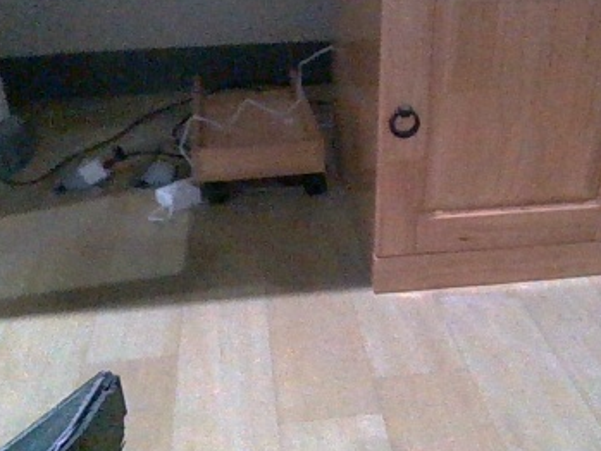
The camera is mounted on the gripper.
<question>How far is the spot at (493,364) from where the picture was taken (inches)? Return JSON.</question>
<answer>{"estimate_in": 35.3}</answer>
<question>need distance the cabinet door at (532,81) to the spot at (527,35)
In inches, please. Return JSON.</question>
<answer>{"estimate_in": 2.4}</answer>
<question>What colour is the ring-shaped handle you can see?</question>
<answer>Black or very dark.</answer>
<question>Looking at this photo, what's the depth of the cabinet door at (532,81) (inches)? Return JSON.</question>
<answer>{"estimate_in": 34.9}</answer>
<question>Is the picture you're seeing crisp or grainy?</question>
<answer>It's grainy and a bit soft, with the far area under the furniture in shadow.</answer>
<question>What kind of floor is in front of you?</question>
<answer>It's a light floor with a wood-plank look.</answer>
